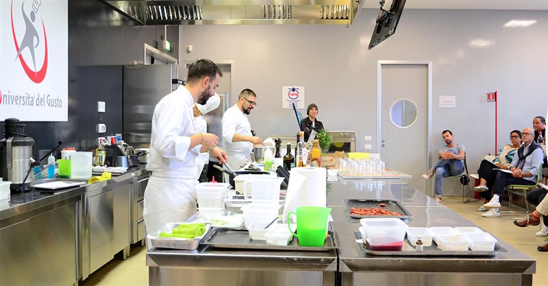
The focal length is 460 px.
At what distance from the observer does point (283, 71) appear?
28.0ft

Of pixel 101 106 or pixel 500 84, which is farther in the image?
pixel 500 84

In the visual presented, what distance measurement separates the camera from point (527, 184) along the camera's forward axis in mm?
6723

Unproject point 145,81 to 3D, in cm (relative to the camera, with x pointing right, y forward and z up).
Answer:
(-163, 580, 77)

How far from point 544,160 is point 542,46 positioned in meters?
2.73

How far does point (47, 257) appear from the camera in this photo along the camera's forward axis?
9.82ft

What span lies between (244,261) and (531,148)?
641 cm

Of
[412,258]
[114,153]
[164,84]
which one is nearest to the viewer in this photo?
[412,258]

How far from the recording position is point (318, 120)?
8.52 m

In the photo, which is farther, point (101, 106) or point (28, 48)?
point (101, 106)

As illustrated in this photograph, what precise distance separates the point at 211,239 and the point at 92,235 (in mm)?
2266

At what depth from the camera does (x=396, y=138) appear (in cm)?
870

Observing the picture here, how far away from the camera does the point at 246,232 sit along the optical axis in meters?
1.89

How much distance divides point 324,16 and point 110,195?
2.82 m

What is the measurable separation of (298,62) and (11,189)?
621 cm

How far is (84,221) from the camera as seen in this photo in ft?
11.5

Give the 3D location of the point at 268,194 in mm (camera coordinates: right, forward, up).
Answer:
(-28, 2232, -251)

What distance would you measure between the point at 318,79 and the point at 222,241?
7.06m

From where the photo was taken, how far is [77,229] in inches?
135

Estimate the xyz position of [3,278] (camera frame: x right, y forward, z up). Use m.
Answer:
(-1.50, 2.54, -0.75)

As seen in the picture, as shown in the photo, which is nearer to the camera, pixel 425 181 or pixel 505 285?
pixel 505 285

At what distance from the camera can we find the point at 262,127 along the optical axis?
28.3 feet

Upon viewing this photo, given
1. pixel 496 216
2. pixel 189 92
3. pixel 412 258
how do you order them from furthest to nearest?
pixel 496 216
pixel 189 92
pixel 412 258
